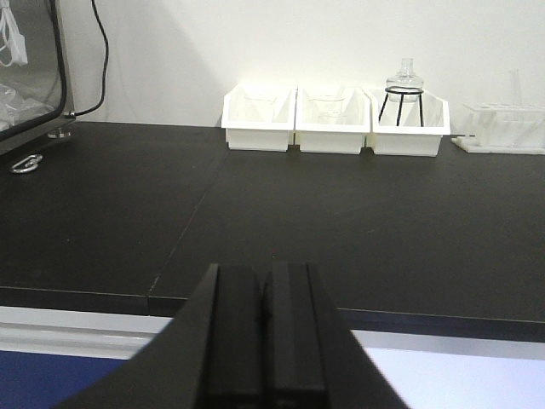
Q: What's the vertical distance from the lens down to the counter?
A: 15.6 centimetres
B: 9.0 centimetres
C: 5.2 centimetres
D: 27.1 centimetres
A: D: 27.1 centimetres
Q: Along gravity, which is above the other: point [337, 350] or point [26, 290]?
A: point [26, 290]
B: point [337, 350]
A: B: point [337, 350]
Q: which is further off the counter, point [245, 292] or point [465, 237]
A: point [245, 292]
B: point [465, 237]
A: A: point [245, 292]
